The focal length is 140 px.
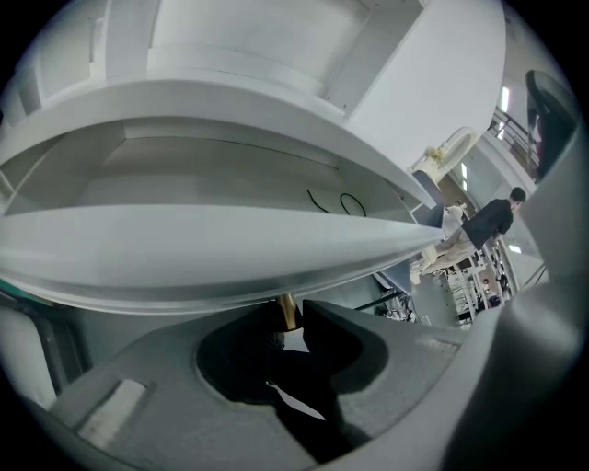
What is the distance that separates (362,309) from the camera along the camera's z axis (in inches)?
29.93

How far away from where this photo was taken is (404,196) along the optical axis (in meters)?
0.245

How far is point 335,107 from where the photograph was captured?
33.9 cm

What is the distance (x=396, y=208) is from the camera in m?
0.226

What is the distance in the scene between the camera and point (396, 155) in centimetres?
82.2

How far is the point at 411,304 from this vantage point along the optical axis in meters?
1.073

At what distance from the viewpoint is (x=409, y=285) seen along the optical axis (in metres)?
0.593

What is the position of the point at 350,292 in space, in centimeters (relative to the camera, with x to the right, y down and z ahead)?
(39.9, 40.8, 87.6)

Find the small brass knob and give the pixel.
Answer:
[287, 311]

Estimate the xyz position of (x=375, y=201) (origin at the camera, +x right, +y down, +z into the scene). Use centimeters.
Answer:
(17.2, -6.8, 25.8)

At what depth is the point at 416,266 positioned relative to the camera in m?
1.226
